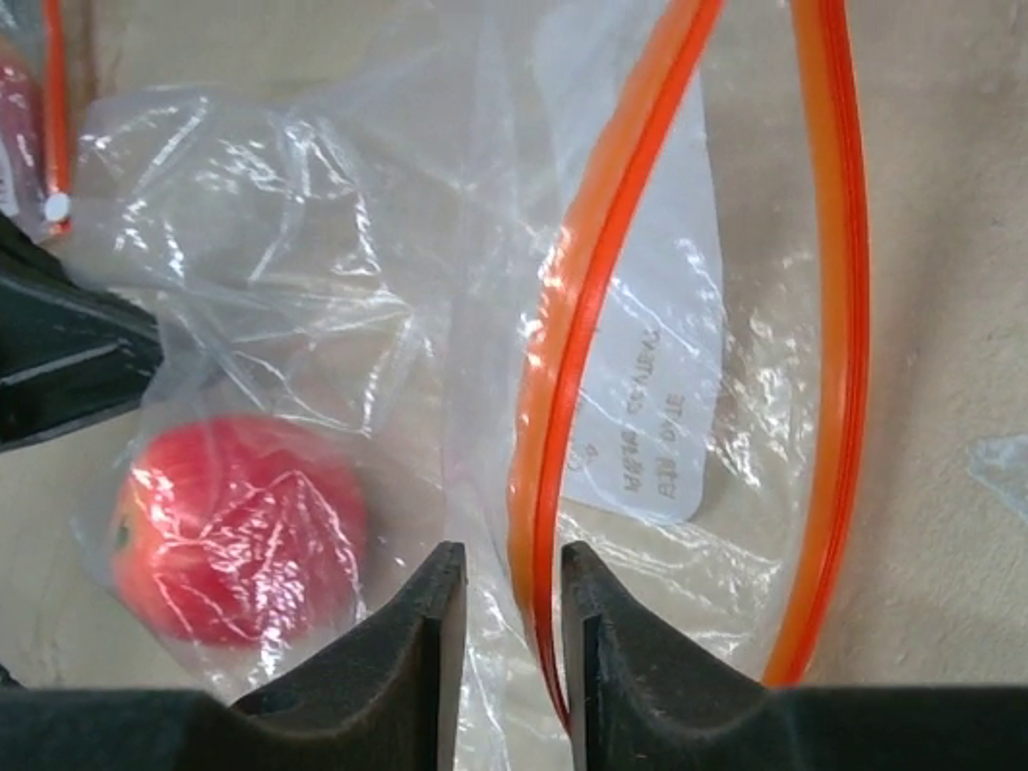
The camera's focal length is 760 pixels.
Query: Is the width of the fruit at (241, 518) smaller than 30 mm?
Result: no
Query: Imagine someone sliding the fruit at (241, 518) over to the stiff orange zip strip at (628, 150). Right or left, in the image?
Result: right
Query: Imagine the robot picked up the stiff orange zip strip and placed it at the fruit at (241, 518). Would it have moved the object closer to the camera or farther from the camera?
Result: farther
Query: in the photo, does the stiff orange zip strip have to go down or up to get to the fruit at (241, 518)?
Result: down
